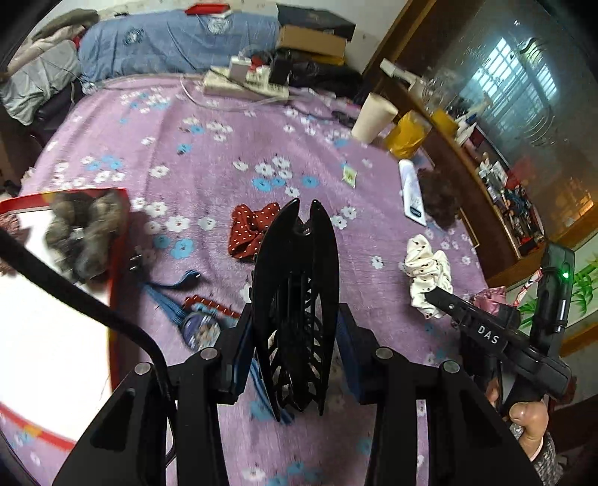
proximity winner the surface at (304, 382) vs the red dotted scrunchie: The surface at (304, 382)
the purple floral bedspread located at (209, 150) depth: 12 inches
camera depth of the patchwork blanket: No patchwork blanket in view
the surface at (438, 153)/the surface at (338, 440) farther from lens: The surface at (438, 153)
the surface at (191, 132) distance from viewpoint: 12 inches
